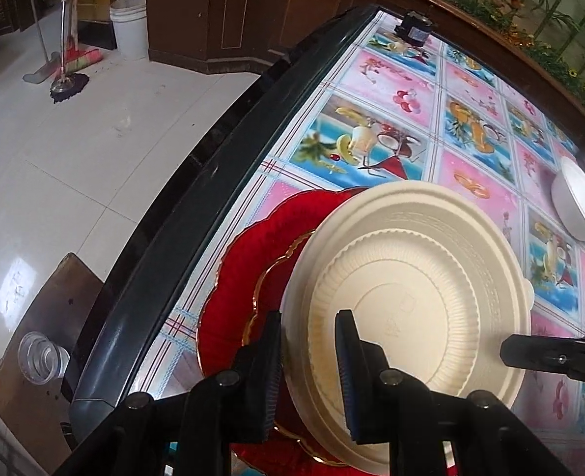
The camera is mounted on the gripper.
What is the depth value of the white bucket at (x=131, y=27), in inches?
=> 46.6 in.
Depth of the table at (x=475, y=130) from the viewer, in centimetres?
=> 35.9 cm.
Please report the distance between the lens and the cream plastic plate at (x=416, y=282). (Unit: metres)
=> 0.165 m.
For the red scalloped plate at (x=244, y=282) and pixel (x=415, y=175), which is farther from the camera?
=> Pixel (x=415, y=175).
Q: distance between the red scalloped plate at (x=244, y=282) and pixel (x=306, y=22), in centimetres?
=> 141.4 cm.
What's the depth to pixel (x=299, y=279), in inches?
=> 4.7 in.
